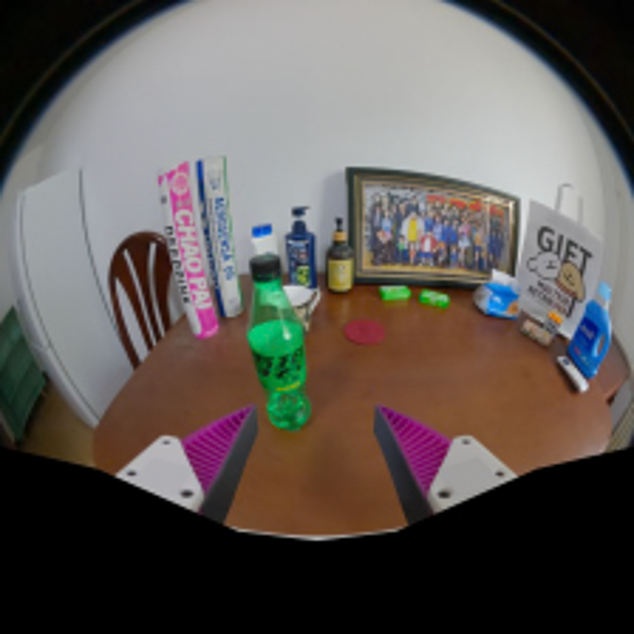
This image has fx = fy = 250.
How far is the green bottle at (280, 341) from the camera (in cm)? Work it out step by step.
Physical size ≈ 5.8 cm
Edge pixels: (253, 349), (305, 335)
Size in the image = √((305 − 253)² + (349 − 335)²) = 54 px
Distance = focal length × physical size ÷ size in the image = 250 × 5.8 ÷ 54 = 26.9 cm
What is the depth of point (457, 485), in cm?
6.2
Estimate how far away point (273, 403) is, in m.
0.309
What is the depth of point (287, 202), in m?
0.723
